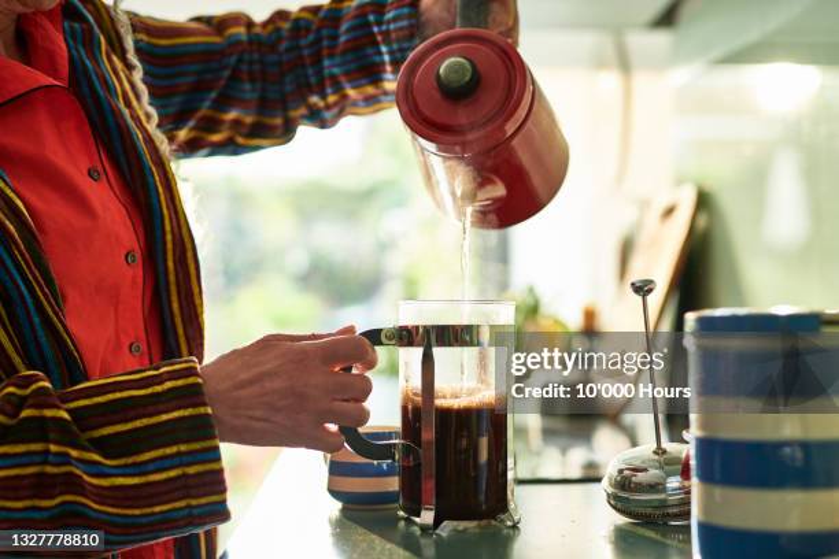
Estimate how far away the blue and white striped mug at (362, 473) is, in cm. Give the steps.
Edges: (365, 427), (365, 507)
Real span ≈ 8.1 cm
Span in the image = 507 − 427 = 80 px
Focal length ≈ 920 px
Depth = focal length × real span / span in the image = 920 × 8.1 / 80 = 93.2 cm
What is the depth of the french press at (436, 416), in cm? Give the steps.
Edges: (430, 301), (430, 529)
Real span ≈ 20.3 cm
Span in the image = 529 − 301 = 228 px
Depth = focal length × real span / span in the image = 920 × 20.3 / 228 = 81.9 cm
